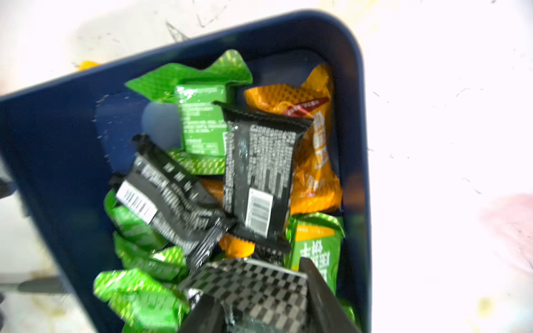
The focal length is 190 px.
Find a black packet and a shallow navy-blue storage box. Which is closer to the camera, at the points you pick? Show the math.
Black packet: at (263, 135), depth ≈ 9.4 cm
Shallow navy-blue storage box: at (60, 158), depth ≈ 12.3 cm
Depths: 9.4 < 12.3
Closer: black packet
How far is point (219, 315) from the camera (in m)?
0.063
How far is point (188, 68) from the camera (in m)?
0.095
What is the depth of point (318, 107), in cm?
9.7
